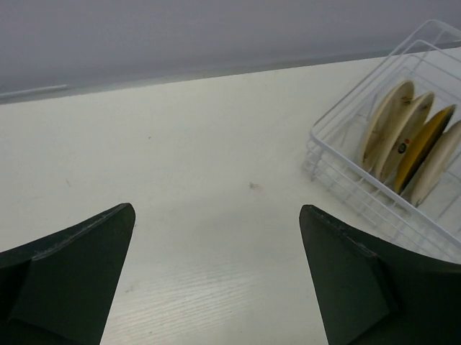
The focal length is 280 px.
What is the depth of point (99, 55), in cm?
51.4
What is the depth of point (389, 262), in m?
0.072
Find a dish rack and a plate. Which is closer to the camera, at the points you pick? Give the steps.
Dish rack: at (434, 73), depth ≈ 61.8 cm
Plate: at (420, 147), depth ≈ 36.7 cm
Depths: 36.7 < 61.8
Closer: plate
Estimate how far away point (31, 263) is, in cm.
7.2
